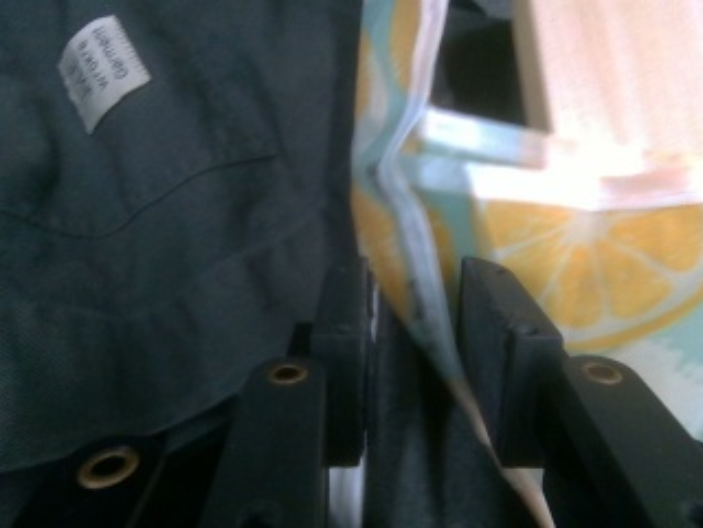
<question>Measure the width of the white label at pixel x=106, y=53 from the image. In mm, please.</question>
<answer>about 25 millimeters</answer>
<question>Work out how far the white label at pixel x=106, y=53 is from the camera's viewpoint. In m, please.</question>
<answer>about 0.159 meters</answer>
